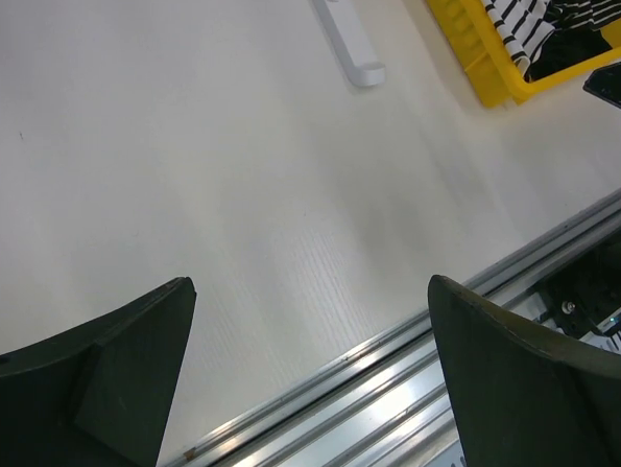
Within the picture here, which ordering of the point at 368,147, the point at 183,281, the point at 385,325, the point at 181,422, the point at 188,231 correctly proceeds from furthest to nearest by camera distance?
the point at 368,147, the point at 385,325, the point at 188,231, the point at 181,422, the point at 183,281

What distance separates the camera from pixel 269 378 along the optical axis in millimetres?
336

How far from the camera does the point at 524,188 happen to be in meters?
0.458

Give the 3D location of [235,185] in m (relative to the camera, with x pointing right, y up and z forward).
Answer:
(-0.067, 0.043, 0.361)

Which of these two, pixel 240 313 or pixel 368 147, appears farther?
pixel 368 147

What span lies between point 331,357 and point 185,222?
6.73 inches

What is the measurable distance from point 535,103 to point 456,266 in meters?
0.241

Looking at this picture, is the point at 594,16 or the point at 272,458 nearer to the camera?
the point at 272,458

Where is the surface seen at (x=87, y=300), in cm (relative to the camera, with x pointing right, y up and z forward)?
(-17.1, -5.1, 30.8)

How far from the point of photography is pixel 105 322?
10.1cm

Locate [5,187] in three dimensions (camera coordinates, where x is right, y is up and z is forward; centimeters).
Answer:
(-23.5, 3.5, 30.9)

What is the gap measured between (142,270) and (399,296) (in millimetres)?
229

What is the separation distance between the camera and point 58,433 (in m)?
0.071

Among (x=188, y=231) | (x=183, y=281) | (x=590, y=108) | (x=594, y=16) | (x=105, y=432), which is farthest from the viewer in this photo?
(x=590, y=108)

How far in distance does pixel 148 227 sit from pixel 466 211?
312mm

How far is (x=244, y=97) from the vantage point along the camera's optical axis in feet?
1.253

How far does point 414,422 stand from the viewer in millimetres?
362

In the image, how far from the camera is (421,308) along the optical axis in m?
0.390

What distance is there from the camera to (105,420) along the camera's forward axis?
8.7 centimetres

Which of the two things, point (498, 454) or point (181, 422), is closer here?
point (498, 454)

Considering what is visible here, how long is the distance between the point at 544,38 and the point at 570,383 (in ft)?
1.464

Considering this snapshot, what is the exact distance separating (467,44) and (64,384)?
0.492 meters

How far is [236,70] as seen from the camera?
1.265 ft
